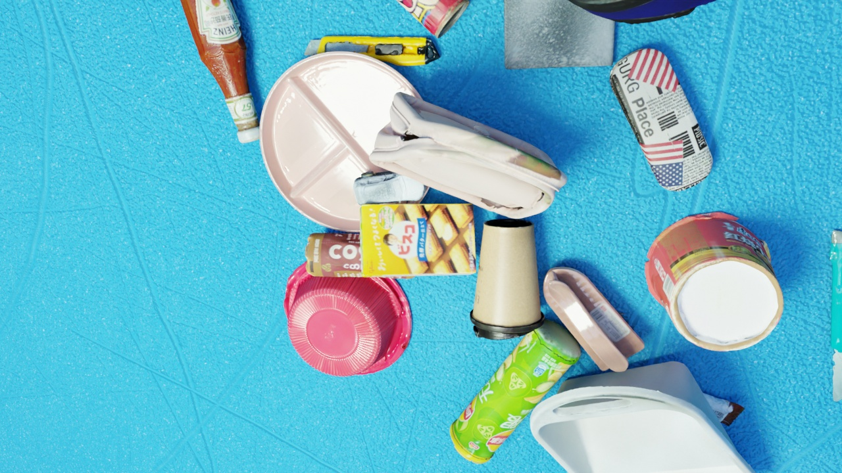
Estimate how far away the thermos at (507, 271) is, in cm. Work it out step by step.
Edge pixels: (496, 219), (509, 338)
Real size parallel to the image plane ≈ 14.8 cm
Apparent size = √((509 − 496)² + (338 − 219)²) = 120 px
Focal length ≈ 600 px
Depth = focal length × real size / apparent size = 600 × 14.8 / 120 = 74.0 cm
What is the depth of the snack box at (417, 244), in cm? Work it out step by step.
Edge pixels: (360, 240), (475, 240)
Real size parallel to the image plane ≈ 14.1 cm
Apparent size = 475 − 360 = 115 px
Depth = focal length × real size / apparent size = 600 × 14.1 / 115 = 73.6 cm
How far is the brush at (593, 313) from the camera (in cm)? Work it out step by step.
Edge pixels: (547, 271), (628, 364)
Real size parallel to the image plane ≈ 15.2 cm
Apparent size = √((628 − 547)² + (364 − 271)²) = 123 px
Depth = focal length × real size / apparent size = 600 × 15.2 / 123 = 74.1 cm
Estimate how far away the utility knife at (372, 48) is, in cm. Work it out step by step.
Edge pixels: (306, 48), (438, 51)
Real size parallel to the image plane ≈ 15.8 cm
Apparent size = √((438 − 306)² + (51 − 48)²) = 132 px
Depth = focal length × real size / apparent size = 600 × 15.8 / 132 = 71.8 cm
